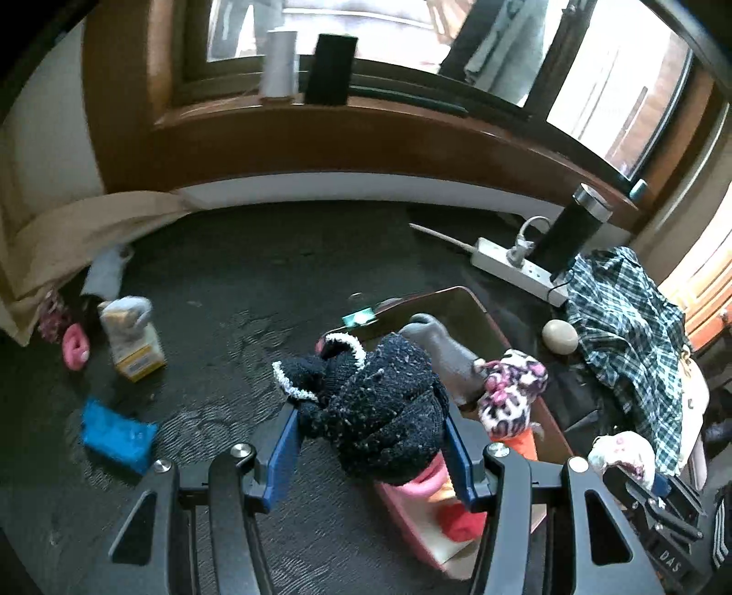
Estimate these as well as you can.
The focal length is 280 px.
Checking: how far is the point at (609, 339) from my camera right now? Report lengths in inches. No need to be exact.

13

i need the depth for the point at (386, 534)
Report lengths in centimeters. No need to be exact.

20

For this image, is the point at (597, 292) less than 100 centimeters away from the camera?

Yes.

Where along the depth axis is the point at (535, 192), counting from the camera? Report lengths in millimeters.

510

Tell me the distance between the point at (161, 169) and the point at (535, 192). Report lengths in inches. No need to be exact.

28

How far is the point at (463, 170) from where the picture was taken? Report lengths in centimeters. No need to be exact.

43

